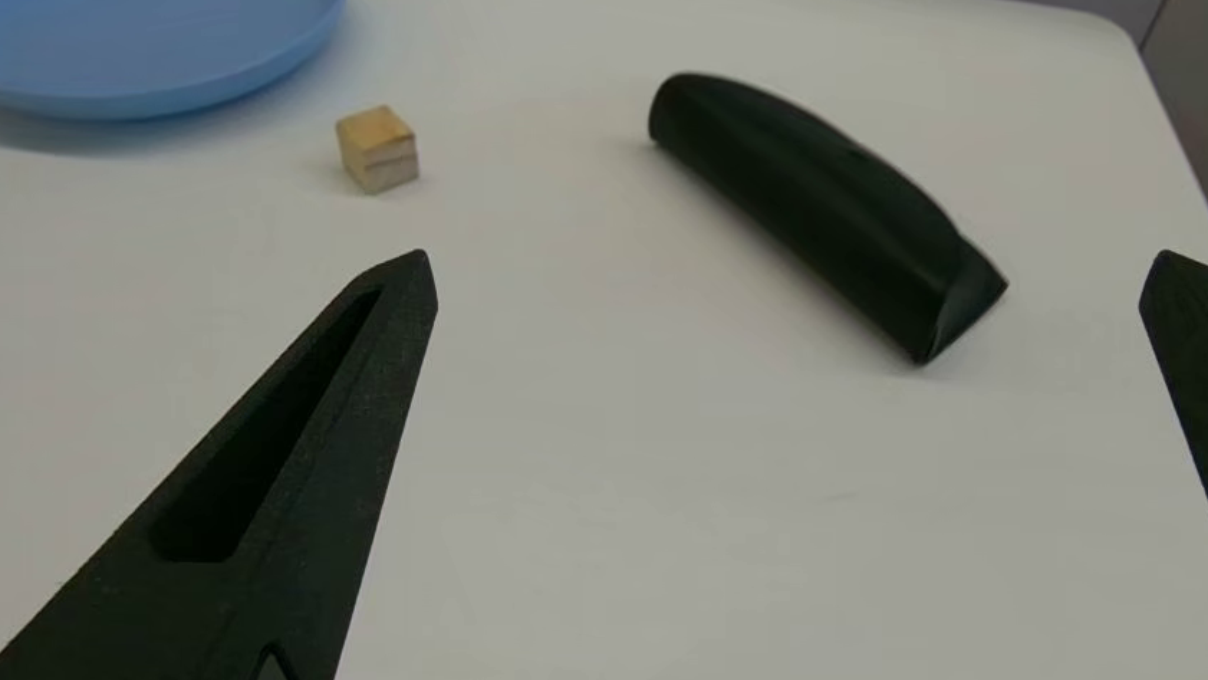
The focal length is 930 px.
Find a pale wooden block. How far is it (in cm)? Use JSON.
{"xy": [375, 132], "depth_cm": 41.0}
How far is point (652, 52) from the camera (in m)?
0.54
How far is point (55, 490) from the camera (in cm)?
29.6
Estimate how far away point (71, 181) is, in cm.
40.2
